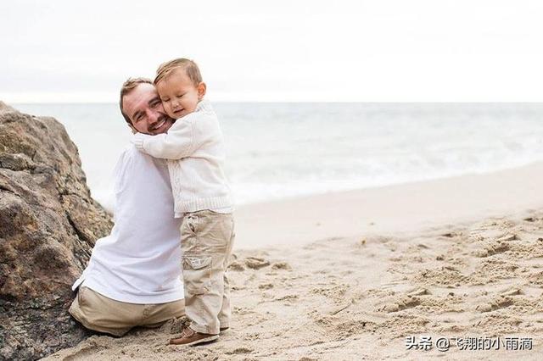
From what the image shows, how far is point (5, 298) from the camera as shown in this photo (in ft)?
11.5

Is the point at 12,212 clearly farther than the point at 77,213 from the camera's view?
No

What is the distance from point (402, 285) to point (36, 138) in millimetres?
2442

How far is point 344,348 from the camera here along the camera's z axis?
11.1 feet

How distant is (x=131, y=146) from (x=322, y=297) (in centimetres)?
164

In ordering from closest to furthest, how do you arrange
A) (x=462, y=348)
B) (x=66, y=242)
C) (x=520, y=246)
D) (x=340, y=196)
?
(x=462, y=348)
(x=66, y=242)
(x=520, y=246)
(x=340, y=196)

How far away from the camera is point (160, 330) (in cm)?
378

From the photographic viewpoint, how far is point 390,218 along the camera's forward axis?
312 inches

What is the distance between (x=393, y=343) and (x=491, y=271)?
4.63 ft

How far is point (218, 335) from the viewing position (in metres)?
3.65

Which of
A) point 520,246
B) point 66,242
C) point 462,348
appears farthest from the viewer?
point 520,246

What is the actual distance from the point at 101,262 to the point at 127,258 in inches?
5.5

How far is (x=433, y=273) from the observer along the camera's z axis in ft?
15.5

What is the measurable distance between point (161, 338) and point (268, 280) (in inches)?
58.5

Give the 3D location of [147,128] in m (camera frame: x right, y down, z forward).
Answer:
(-0.65, -0.27, 3.68)

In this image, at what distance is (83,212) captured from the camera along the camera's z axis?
4219 millimetres

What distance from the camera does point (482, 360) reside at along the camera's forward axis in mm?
3025

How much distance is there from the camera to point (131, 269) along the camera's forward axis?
361cm

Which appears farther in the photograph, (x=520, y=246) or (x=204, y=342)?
(x=520, y=246)

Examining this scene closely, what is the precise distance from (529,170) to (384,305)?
314 inches

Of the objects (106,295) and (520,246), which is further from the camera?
(520,246)

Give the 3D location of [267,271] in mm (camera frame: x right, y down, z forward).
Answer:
(-29, 694, 5332)

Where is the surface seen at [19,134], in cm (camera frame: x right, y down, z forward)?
(-142, -26, 394)
